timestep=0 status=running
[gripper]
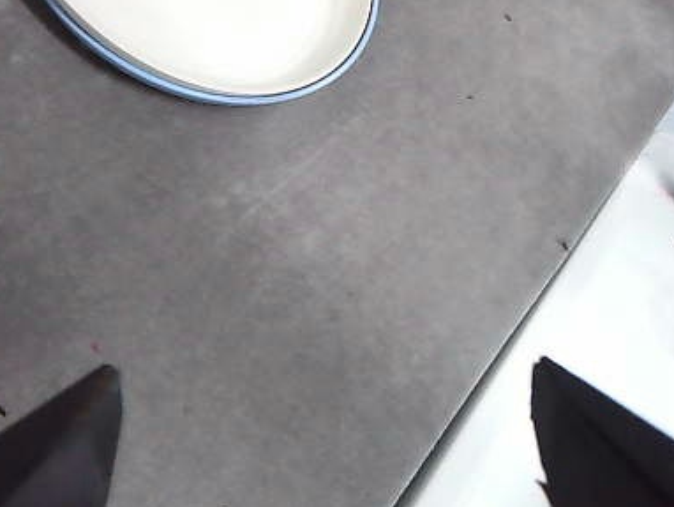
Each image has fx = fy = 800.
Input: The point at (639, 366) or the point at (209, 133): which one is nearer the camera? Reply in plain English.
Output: I'd say the point at (209, 133).
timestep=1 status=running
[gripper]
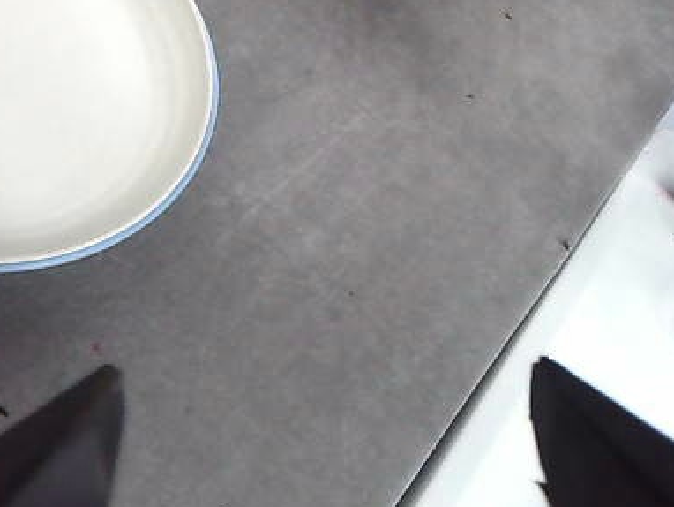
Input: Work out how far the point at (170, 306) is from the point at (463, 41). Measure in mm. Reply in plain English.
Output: My estimate is 260 mm.
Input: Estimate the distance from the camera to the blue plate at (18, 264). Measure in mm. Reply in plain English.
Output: I'd say 307 mm.
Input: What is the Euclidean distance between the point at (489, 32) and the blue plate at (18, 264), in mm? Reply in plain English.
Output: Somewhere around 336 mm.
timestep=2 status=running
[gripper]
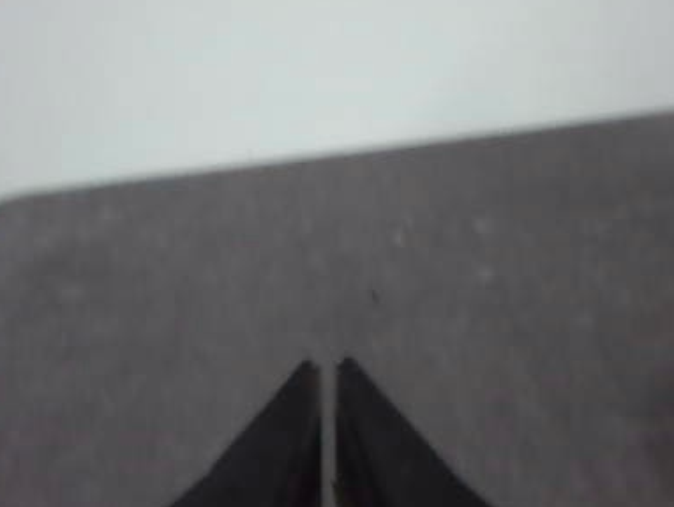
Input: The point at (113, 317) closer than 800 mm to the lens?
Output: yes
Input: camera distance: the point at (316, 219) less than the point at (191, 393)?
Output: no
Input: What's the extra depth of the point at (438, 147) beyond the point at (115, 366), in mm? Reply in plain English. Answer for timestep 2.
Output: Around 269 mm, I think.
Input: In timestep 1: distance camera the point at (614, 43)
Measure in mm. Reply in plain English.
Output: Estimated at 566 mm.
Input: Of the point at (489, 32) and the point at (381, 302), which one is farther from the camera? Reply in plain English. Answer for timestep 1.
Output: The point at (489, 32) is deeper.
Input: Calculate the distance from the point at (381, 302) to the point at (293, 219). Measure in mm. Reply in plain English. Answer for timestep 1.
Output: Close to 62 mm.
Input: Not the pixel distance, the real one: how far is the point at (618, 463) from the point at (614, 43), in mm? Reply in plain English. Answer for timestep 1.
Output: 532 mm or so.
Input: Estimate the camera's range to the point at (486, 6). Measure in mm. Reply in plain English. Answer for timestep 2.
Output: Depth: 706 mm.
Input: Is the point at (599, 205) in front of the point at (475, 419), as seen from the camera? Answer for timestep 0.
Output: no
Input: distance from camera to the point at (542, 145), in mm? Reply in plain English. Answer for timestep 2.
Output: Around 731 mm.
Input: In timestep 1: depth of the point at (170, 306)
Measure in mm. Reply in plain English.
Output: It's 362 mm away.
